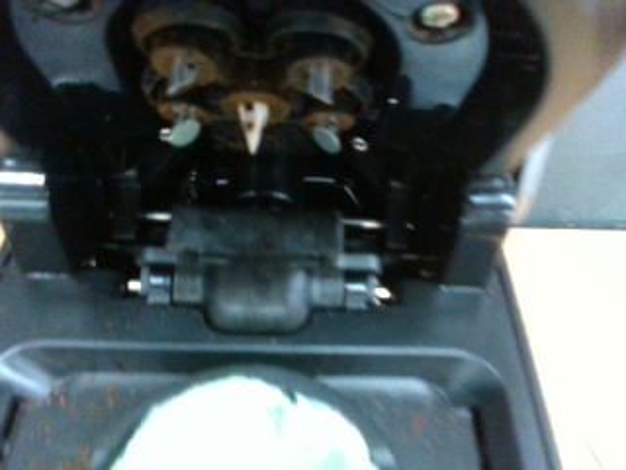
[request] From the camera, how far is the spot at pixel column 533, row 136? Tell me briefly.
[reply] Approximately 9.6 cm.
[request] Is the spot at pixel column 100, row 373 at a shallower depth than the spot at pixel column 578, row 429? Reply YES or NO.
[reply] YES
[request] closer one? the spot at pixel column 302, row 316 / the spot at pixel column 564, row 112
Answer in a sentence.
[reply] That's the spot at pixel column 564, row 112.
